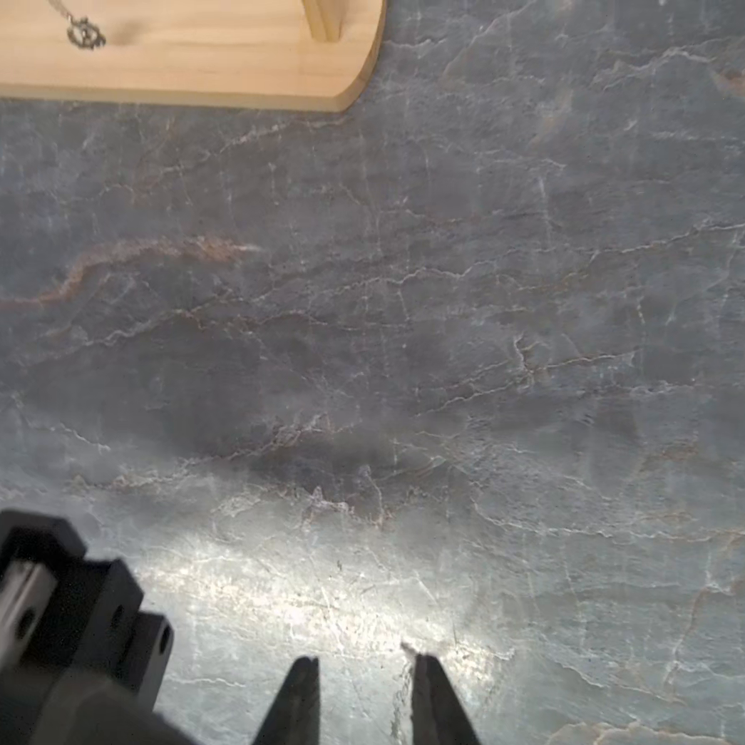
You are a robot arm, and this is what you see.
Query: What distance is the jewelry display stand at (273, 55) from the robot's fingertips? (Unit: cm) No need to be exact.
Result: 24 cm.
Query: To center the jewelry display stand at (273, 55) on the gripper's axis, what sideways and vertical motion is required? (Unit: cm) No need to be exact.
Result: Left by 4 cm, up by 13 cm.
